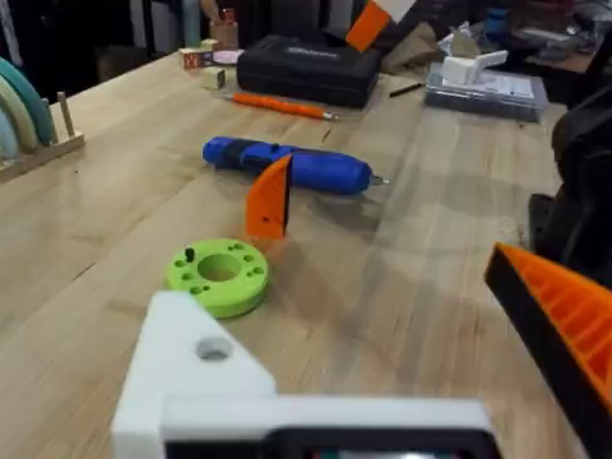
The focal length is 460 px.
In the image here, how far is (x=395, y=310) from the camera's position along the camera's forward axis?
40.8cm

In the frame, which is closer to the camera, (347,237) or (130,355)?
(130,355)

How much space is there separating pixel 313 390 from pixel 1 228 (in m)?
0.352

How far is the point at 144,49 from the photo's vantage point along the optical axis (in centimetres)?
248.2

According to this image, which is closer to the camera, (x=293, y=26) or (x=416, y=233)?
(x=416, y=233)

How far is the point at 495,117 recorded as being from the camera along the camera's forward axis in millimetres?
801

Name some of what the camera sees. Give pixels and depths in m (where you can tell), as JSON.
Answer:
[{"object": "blue screwdriver", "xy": [328, 171], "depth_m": 0.531}, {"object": "bare white empty holder", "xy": [190, 370]}]

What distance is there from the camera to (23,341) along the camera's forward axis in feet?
1.123

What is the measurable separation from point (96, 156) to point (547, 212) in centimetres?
55.1

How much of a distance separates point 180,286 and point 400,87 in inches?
26.48

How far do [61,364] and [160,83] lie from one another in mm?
620

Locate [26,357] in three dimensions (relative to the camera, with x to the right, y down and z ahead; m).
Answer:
(-0.208, 0.095, 0.331)

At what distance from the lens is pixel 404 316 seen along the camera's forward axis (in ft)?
1.319

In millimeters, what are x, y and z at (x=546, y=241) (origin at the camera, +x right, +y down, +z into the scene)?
(239, 12, 481)

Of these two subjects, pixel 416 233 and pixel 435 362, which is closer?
pixel 435 362

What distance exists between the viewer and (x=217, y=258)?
0.418m

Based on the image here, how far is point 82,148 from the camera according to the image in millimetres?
602

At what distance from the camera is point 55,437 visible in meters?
0.284
